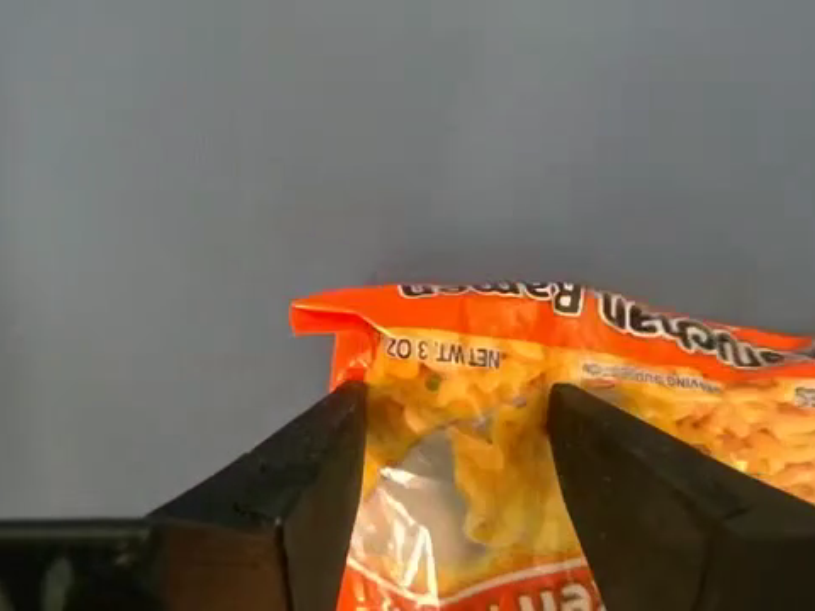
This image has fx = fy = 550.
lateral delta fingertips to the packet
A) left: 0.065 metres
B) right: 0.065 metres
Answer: B)
